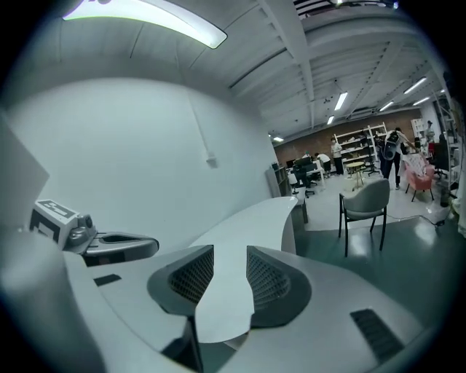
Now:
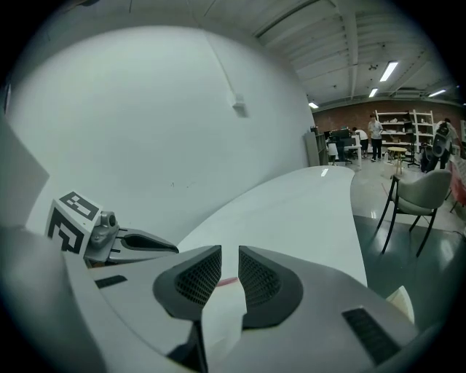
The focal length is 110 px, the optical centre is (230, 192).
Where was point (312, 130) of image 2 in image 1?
[272, 166]
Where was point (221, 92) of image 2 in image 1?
[198, 149]
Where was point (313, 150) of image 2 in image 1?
[274, 183]
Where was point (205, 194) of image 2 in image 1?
[187, 227]
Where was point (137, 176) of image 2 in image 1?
[139, 214]
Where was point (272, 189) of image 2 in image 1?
[236, 219]
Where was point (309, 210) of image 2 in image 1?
[255, 232]
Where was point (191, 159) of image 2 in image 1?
[177, 202]
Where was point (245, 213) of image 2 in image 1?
[215, 238]
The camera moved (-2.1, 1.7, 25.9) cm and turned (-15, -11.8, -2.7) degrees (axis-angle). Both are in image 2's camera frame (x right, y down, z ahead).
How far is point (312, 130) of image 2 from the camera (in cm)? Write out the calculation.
Match in image 1: (272, 166)
Lens distortion: too large to triangulate
Depth ≈ 128.2 cm
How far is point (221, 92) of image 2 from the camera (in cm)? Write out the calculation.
Match in image 1: (198, 149)
Lens distortion: too large to triangulate
Depth ≈ 53.3 cm
